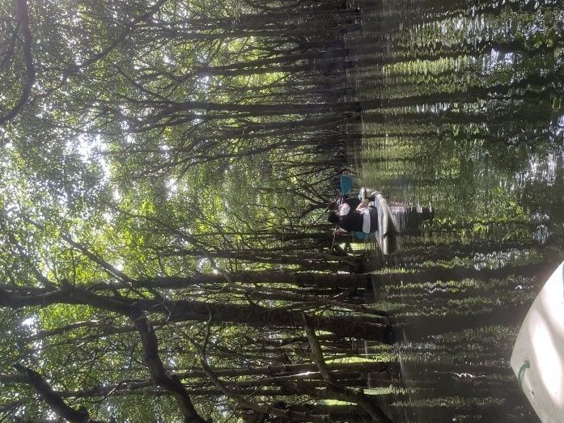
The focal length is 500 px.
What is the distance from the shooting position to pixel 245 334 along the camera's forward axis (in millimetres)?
10570

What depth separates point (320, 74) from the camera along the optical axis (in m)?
14.3

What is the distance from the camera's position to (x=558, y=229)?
8.42 ft

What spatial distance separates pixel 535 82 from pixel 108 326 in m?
6.68

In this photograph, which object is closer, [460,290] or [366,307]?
[460,290]

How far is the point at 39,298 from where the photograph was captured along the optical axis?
5769 millimetres

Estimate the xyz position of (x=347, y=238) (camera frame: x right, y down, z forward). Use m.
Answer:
(1.67, 0.70, 12.84)

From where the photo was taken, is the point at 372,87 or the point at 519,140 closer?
the point at 519,140

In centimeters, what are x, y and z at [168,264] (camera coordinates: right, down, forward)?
(-255, 118, 1128)

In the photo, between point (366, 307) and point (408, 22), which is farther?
point (366, 307)

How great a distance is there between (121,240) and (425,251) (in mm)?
7167

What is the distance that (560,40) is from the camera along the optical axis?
8.12 ft

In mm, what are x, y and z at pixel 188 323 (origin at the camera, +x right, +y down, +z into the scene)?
(-1779, 2150, 9572)

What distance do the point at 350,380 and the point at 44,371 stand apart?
6342 millimetres

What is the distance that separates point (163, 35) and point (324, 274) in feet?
19.3

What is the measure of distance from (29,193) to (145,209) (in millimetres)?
3564

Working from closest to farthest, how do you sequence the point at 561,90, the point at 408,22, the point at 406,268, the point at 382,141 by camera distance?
1. the point at 561,90
2. the point at 408,22
3. the point at 406,268
4. the point at 382,141

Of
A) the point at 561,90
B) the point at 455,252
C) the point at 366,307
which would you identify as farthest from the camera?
the point at 366,307

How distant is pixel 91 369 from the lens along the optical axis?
7.75 metres

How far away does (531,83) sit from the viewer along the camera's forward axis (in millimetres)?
2747

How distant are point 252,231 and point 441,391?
7.57 meters

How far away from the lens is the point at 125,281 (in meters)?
6.75

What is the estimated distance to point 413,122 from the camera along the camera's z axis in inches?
199
